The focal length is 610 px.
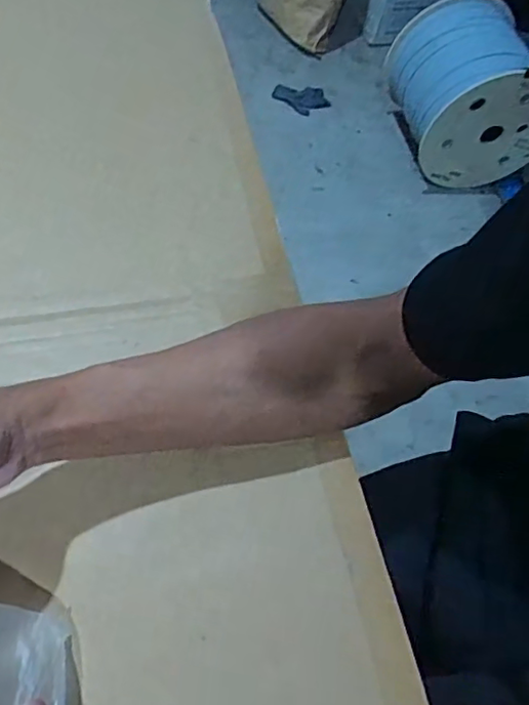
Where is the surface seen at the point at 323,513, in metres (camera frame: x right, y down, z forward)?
(0.038, 0.107, 0.423)

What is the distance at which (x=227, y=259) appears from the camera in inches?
20.60

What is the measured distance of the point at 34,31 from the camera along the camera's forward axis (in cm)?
63.7

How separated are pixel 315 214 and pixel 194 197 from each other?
1.034m

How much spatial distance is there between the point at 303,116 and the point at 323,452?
58.55 inches

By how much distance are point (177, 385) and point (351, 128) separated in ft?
4.997

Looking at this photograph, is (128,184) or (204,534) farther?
(128,184)

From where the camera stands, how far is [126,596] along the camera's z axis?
381 millimetres

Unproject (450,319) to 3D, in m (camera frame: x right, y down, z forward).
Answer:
(0.111, -0.021, 0.381)

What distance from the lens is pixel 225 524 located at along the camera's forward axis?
414 millimetres

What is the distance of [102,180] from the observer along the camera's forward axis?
546 millimetres

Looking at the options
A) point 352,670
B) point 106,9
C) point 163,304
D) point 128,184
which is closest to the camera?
point 352,670

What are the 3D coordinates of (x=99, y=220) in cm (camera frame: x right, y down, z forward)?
(-14.7, -11.8, 52.9)

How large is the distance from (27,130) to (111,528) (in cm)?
39.8

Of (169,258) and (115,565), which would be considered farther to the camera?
(169,258)

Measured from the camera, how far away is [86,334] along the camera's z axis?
0.475 meters

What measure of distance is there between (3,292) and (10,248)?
0.140ft

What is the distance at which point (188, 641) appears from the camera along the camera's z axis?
37.6cm

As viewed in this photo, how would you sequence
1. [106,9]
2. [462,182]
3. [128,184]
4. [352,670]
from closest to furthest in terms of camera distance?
[352,670] → [128,184] → [106,9] → [462,182]

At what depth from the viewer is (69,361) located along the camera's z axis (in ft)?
1.514

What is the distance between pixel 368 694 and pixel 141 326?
292mm

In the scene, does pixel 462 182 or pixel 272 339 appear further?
pixel 462 182

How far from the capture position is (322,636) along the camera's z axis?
38.8 centimetres
